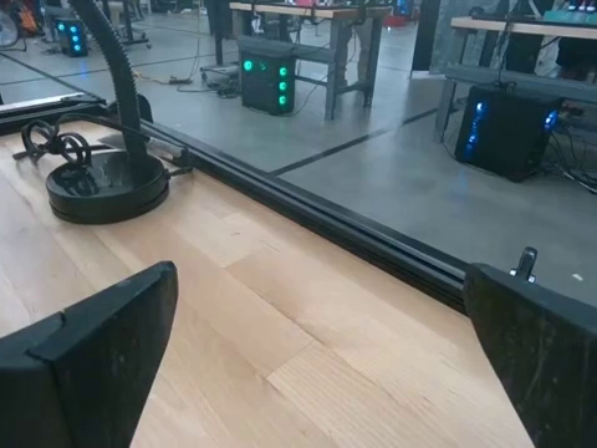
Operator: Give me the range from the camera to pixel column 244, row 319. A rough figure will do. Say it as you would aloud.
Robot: thirty centimetres
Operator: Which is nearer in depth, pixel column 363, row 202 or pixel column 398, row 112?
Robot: pixel column 363, row 202
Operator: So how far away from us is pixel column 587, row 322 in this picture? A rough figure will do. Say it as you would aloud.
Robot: seven centimetres
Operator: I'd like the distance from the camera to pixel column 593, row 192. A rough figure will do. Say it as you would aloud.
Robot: two hundred thirty-four centimetres
